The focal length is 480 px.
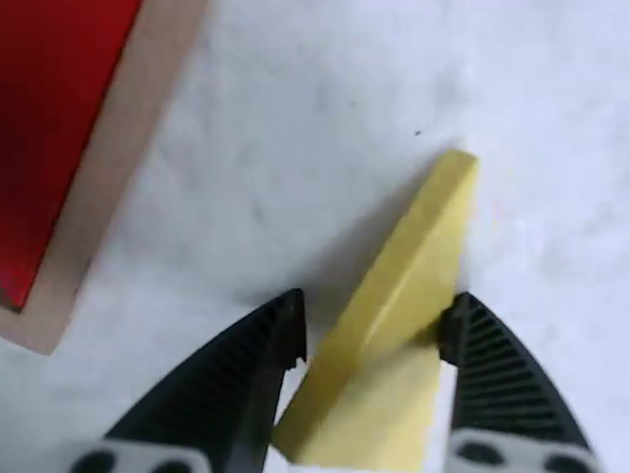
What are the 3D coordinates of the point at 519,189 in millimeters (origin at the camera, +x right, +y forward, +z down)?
(43, 102, -10)

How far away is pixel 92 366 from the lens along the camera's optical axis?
0.444 ft

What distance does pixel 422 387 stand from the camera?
0.12 m

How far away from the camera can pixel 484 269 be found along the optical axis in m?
0.11

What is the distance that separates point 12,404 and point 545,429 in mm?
145

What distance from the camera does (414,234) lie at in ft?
0.33

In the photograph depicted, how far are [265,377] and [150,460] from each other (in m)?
0.03

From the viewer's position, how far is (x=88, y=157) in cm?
9.6

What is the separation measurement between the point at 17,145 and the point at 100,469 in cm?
6.3

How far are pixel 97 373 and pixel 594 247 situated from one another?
0.430ft

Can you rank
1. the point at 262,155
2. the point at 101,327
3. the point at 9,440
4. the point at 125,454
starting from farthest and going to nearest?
the point at 9,440, the point at 101,327, the point at 262,155, the point at 125,454

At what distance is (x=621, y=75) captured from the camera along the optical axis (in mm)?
90

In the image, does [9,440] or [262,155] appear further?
[9,440]

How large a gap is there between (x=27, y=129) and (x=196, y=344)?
2.53 inches

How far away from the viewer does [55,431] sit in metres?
0.15

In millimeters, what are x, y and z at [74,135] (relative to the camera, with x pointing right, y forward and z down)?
(-46, 94, -19)

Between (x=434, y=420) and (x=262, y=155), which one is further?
(x=434, y=420)

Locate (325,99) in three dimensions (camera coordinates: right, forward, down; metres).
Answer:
(0.002, 0.096, -0.027)

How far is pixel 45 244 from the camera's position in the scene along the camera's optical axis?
10.6 cm

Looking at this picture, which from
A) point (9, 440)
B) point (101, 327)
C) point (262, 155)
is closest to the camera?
point (262, 155)

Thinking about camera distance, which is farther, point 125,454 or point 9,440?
point 9,440

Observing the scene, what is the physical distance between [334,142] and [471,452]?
0.204 feet

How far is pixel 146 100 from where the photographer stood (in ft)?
0.29
